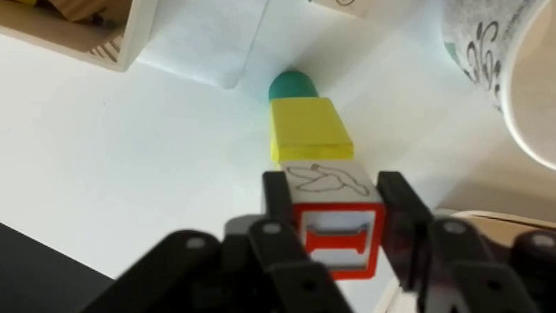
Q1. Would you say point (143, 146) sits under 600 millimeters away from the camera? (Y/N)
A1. Y

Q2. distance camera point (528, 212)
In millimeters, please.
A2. About 362 millimeters.

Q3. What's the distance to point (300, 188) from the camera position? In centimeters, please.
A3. It's roughly 16.0 centimeters from the lens.

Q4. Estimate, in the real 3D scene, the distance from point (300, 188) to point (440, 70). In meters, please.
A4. It's about 0.190 meters.

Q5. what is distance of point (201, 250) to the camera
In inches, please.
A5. Close to 4.5 inches.

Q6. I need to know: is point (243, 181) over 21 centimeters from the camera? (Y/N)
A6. Y

